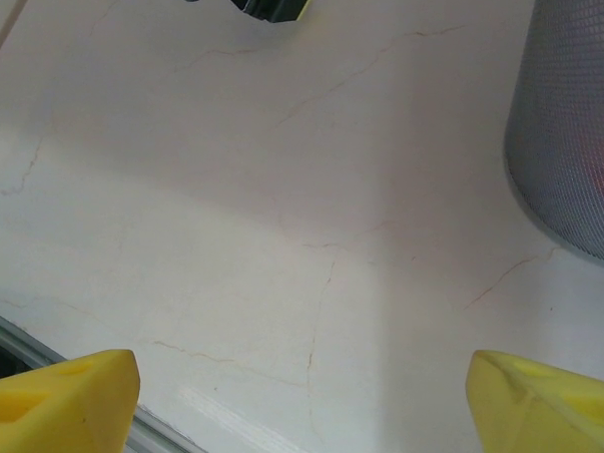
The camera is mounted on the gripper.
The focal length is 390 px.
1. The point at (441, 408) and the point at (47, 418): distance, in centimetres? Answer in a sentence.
The distance separating the point at (441, 408) and the point at (47, 418) is roughly 32.3 centimeters.
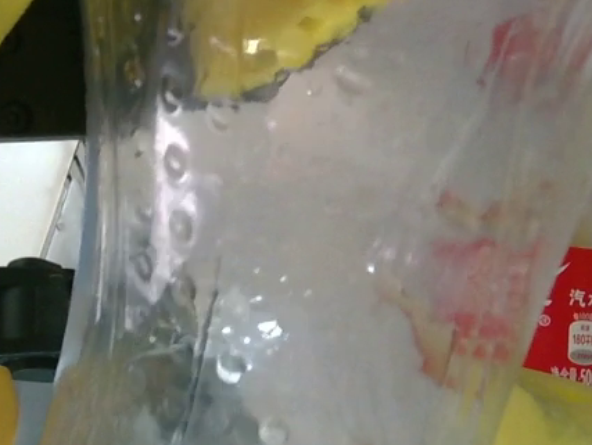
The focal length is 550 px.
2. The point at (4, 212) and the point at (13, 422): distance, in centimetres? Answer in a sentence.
The distance separating the point at (4, 212) and the point at (13, 422) is roughly 67.6 centimeters.
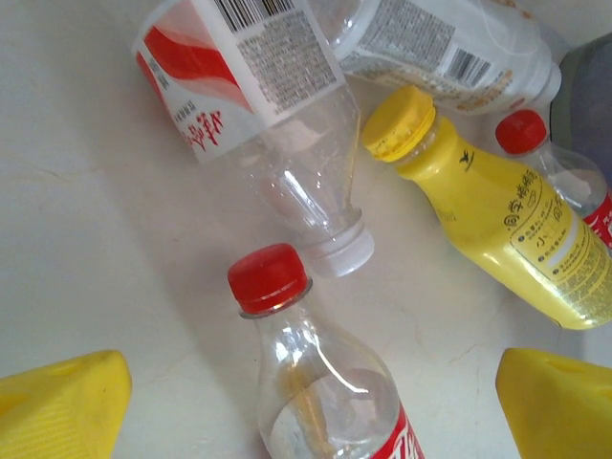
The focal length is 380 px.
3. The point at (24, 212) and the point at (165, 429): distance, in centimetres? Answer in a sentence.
The distance separating the point at (24, 212) and the point at (165, 429) is roughly 10.4 centimeters.
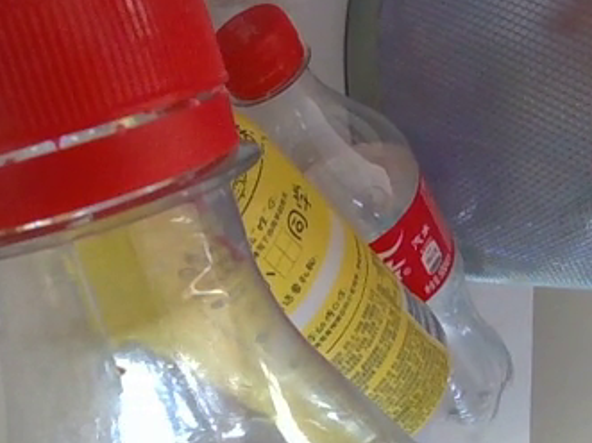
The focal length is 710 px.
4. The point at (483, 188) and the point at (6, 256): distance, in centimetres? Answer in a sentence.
The distance separating the point at (483, 188) and the point at (6, 256) is roughly 29.5 centimeters.
